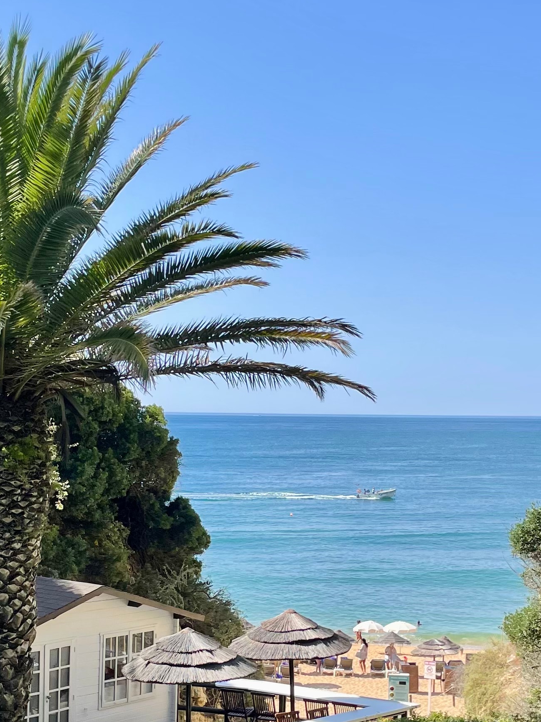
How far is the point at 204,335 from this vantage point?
10239 millimetres

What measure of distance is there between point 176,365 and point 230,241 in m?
1.41

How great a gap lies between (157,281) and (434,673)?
1112 inches

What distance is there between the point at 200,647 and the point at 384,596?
2056 inches

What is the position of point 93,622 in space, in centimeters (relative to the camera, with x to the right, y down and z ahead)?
(-303, 445, 1584)

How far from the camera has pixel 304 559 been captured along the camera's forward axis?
74.6 m

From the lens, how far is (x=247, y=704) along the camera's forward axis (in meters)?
19.5

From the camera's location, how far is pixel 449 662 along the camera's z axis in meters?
36.4

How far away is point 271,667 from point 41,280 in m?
19.3

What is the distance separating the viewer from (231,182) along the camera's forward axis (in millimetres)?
10957

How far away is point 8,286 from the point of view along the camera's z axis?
9116 mm

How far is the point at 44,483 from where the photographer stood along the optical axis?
9.71m

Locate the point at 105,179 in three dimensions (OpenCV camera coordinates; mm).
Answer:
(-1782, -1889, 10853)

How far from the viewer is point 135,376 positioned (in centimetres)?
964

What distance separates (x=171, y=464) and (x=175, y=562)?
8.16 ft

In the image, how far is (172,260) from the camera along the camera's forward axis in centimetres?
1010

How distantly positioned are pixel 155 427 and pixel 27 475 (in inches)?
558

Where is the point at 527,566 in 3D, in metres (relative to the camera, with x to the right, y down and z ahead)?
(5.11, 4.08, 18.73)
